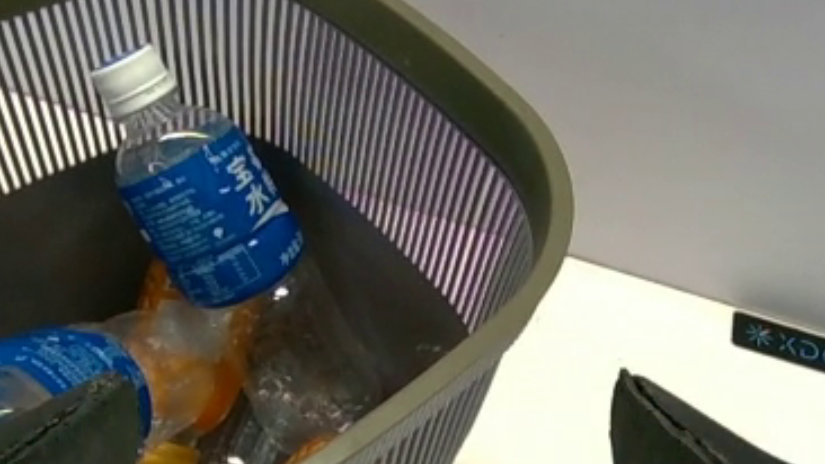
Aligning the TCP with the blue label at x=213, y=215 requires a shift to the left.
The camera depth at the blue label at x=213, y=215 is 38.2 centimetres.
